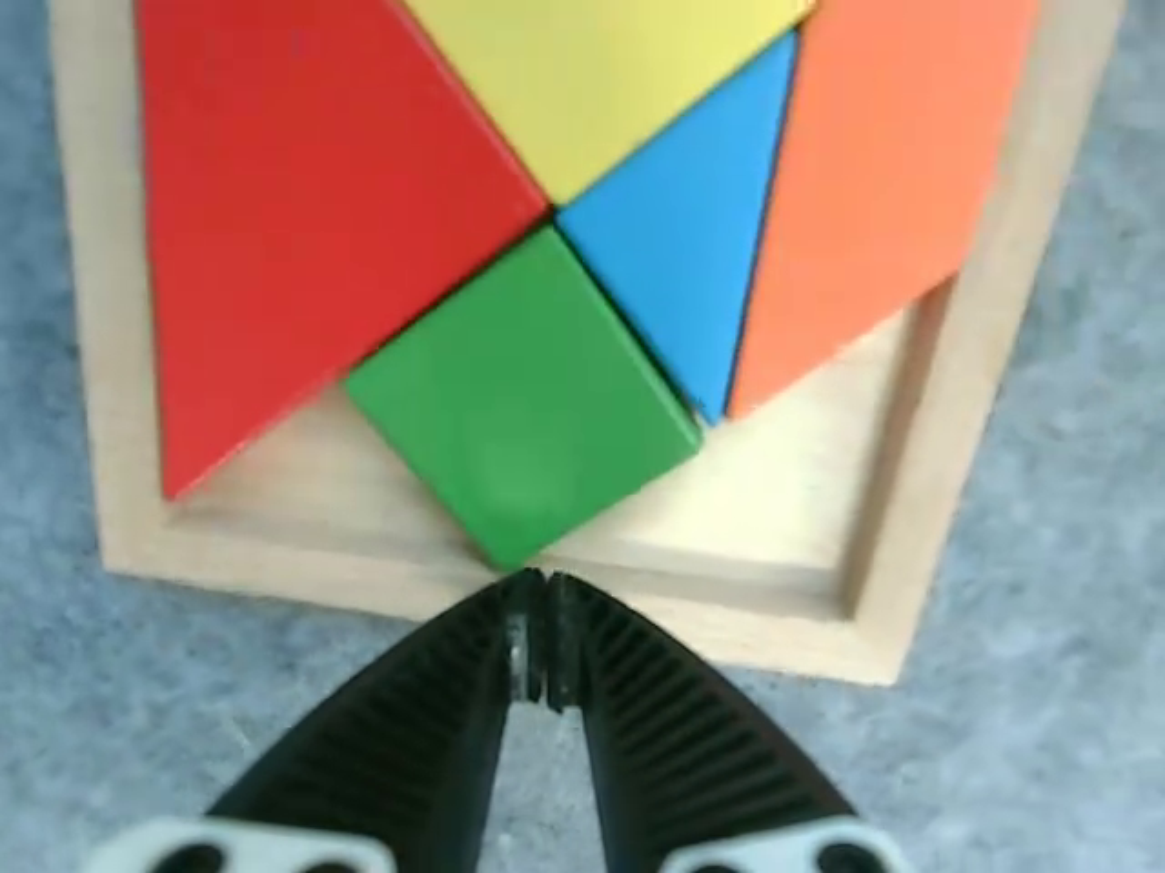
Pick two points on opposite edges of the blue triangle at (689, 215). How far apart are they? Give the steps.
Physical size ≈ 2.2 cm
Edge pixels: (584, 194), (759, 229)
Size in the image = √((759 - 584)² + (229 - 194)²) = 178 px
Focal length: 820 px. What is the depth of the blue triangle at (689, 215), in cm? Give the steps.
Depth = focal length · physical size / size in the image = 820 · 2.2 / 178 = 10.1 cm
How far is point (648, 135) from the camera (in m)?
0.096
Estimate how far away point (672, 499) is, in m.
0.120
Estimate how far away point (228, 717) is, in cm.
13.8
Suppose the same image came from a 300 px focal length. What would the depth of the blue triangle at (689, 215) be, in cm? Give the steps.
Depth = focal length · physical size / size in the image = 300 · 2.2 / 178 = 3.7 cm
